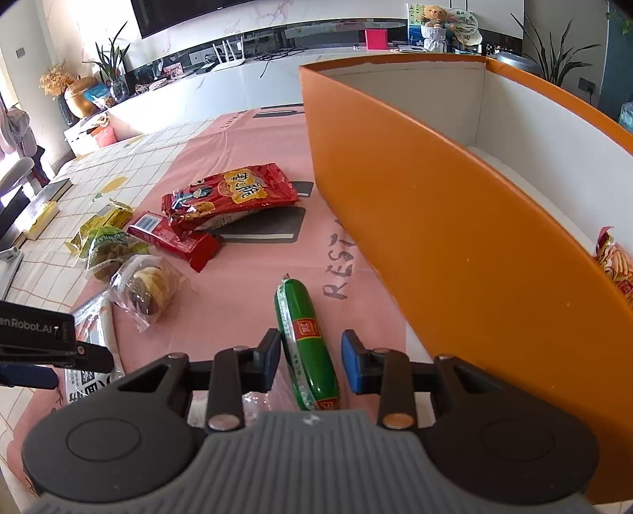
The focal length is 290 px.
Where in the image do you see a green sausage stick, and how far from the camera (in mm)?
(307, 340), 134 mm

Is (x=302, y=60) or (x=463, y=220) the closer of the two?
(x=463, y=220)

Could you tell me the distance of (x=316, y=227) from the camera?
9.30 inches

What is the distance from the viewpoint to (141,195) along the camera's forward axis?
324 mm

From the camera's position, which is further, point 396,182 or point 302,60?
point 302,60

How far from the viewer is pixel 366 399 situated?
132 mm

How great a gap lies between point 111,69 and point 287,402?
2474 millimetres

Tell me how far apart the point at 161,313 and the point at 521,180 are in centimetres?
36.2

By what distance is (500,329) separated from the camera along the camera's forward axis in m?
0.086

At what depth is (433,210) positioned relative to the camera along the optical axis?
0.106 meters

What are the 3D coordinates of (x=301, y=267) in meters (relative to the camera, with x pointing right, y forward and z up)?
(-0.008, 0.211, -0.001)

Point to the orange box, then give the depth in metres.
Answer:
[455,237], 0.098 metres

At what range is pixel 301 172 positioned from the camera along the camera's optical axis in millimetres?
292

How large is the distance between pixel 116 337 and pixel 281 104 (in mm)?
1645

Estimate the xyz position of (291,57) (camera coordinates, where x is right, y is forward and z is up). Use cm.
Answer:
(-11.3, 131.2, 112.9)

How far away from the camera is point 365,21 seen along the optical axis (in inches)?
49.93

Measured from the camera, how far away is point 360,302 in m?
0.185

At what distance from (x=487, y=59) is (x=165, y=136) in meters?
0.514

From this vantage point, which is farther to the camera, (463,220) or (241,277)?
(241,277)
